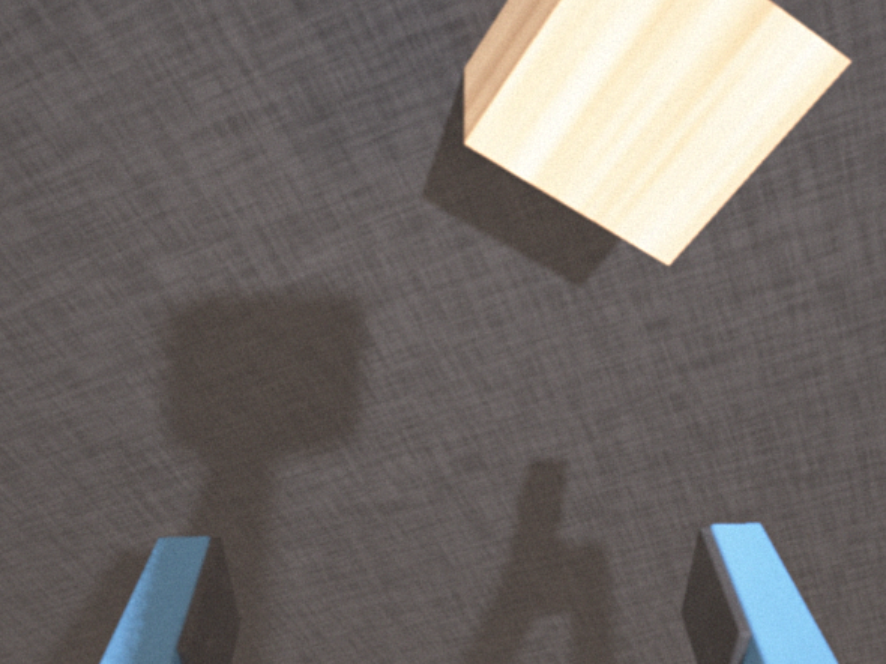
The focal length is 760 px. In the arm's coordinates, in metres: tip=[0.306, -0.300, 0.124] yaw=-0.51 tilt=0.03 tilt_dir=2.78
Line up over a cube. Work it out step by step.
Cube: at (638, 75)
Spot straight below the gripper: (462, 285)
Offset right in the image ≈ 0.027 m
Offset up in the image ≈ 0.063 m
Image right, in the arm's axes = (cos(yaw), sin(yaw)) = (cos(-0.51), sin(-0.51)) = (0.873, -0.488)
Image up, in the arm's axes = (-sin(yaw), cos(yaw)) = (0.488, 0.873)
Move = offset right × image right + offset up × image up = 0.027 × (0.873, -0.488) + 0.063 × (0.488, 0.873) = (0.054, 0.042) m
Target = tip + move = (0.306, -0.300) + (0.054, 0.042) = (0.360, -0.258) m
Length of the move = √(0.054² + 0.042²) = 0.068 m
Already lined up (within 0.02 m)? 0.068 ≥ 0.02, so no
